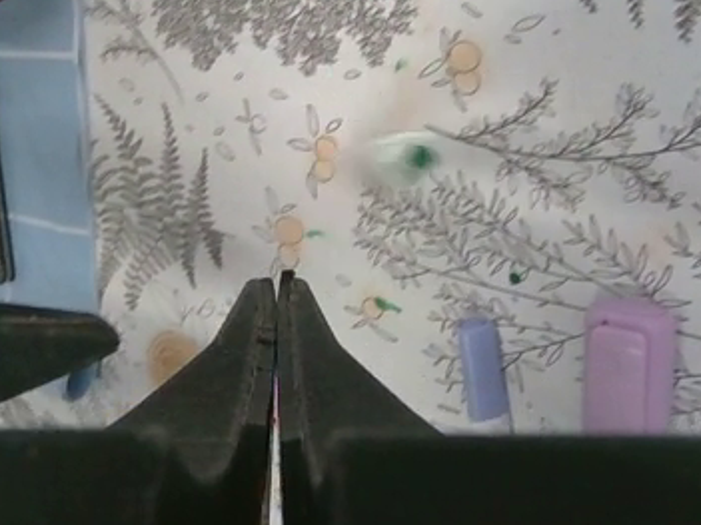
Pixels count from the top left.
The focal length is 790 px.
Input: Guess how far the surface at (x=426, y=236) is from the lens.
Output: Approximately 26.2 cm.
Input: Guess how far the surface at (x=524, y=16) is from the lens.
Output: Approximately 22.5 cm.
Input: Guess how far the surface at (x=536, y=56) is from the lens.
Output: Approximately 22.7 cm.
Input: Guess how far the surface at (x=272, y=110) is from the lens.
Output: Approximately 28.3 cm.
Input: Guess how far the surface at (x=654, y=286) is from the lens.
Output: Approximately 22.6 cm.
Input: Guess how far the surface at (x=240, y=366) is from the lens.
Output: Approximately 9.9 cm.
